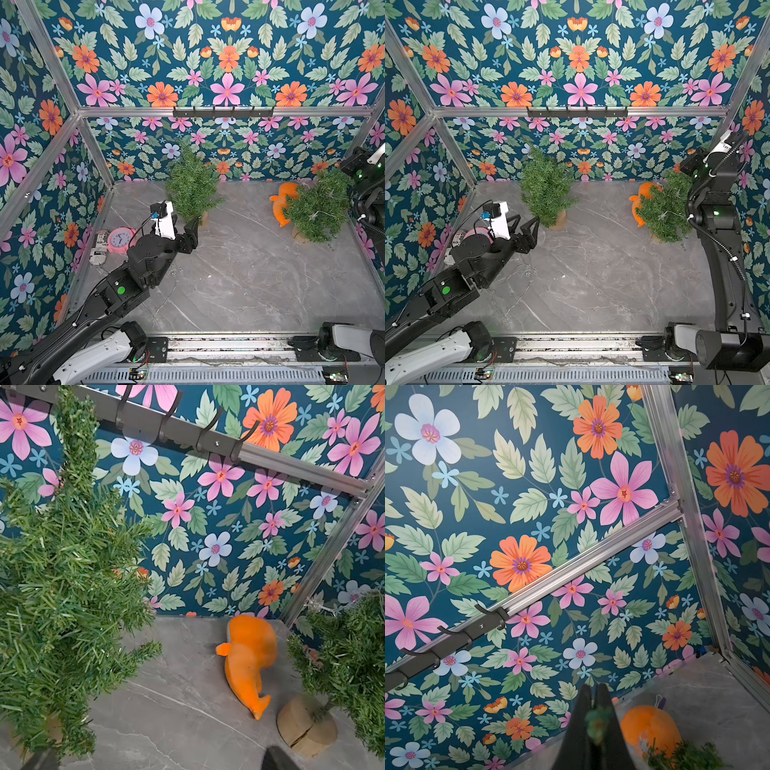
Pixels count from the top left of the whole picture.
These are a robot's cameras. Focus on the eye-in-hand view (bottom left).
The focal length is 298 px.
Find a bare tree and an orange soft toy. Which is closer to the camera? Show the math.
Bare tree: pixel (53, 600), depth ~ 24.8 cm
Orange soft toy: pixel (249, 660), depth ~ 62.4 cm
Compare the depths: 24.8 < 62.4
Closer to the camera: bare tree
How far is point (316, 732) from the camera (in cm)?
53.5
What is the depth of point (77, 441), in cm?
23.4
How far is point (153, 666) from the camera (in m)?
0.61
